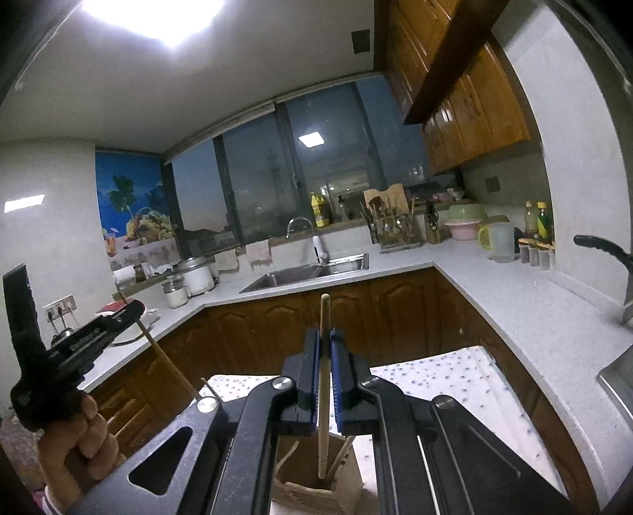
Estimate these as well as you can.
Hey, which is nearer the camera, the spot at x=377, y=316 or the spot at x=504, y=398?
the spot at x=504, y=398
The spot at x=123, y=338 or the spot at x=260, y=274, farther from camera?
the spot at x=260, y=274
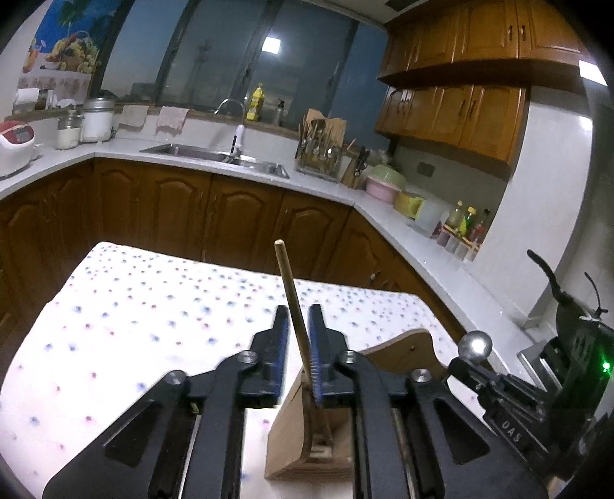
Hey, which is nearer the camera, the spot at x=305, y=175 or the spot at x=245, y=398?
the spot at x=245, y=398
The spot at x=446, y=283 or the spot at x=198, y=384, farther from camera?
the spot at x=446, y=283
